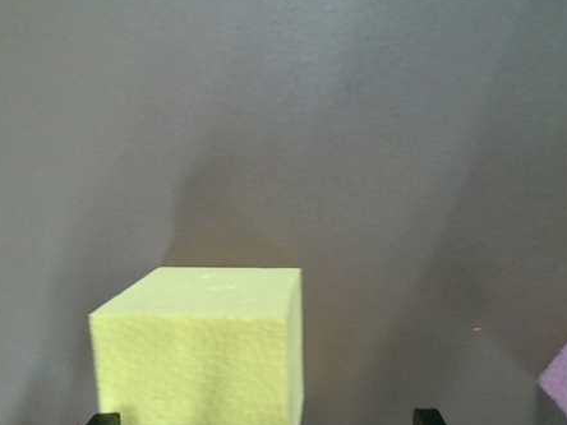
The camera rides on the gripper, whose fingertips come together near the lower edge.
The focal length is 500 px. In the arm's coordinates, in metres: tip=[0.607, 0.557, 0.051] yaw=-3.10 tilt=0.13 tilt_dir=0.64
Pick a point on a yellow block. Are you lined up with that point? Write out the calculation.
Yellow block: at (199, 352)
Spot straight below the gripper: (268, 419)
Offset right in the image ≈ -0.017 m
Offset up in the image ≈ 0.030 m
Image right, in the arm's axes = (cos(yaw), sin(yaw)) = (cos(-3.10), sin(-3.10)) = (-0.999, -0.042)
Image up, in the arm's axes = (-sin(yaw), cos(yaw)) = (0.042, -0.999)
Move = offset right × image right + offset up × image up = -0.017 × (-0.999, -0.042) + 0.030 × (0.042, -0.999) = (0.018, -0.029) m
Goal = tip + move = (0.607, 0.557) + (0.018, -0.029) = (0.625, 0.528) m
Length of the move = √(0.018² + (-0.029)²) = 0.034 m
Lined up (within 0.02 m)? 0.034 ≥ 0.02, so no
